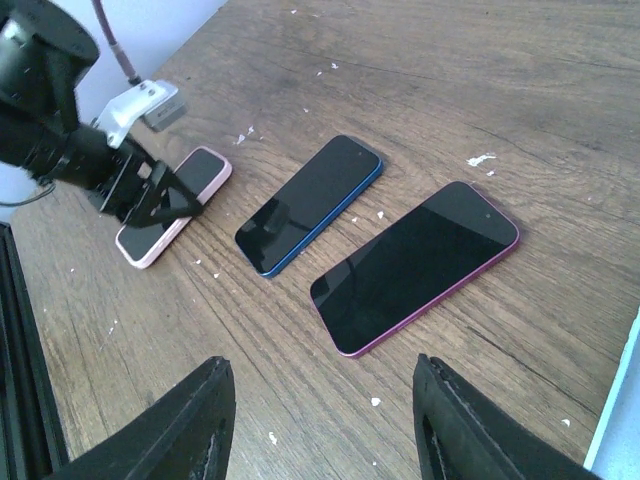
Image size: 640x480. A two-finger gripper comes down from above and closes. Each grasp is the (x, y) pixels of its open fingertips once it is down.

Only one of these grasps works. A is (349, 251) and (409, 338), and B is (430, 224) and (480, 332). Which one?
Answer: A

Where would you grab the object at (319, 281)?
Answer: [[377, 229], [444, 316]]

